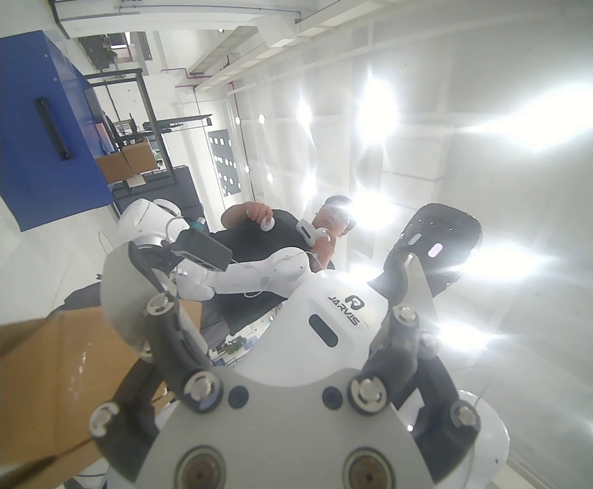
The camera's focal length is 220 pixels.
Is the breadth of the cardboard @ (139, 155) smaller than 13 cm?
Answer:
Yes
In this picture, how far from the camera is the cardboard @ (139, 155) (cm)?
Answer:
70.7
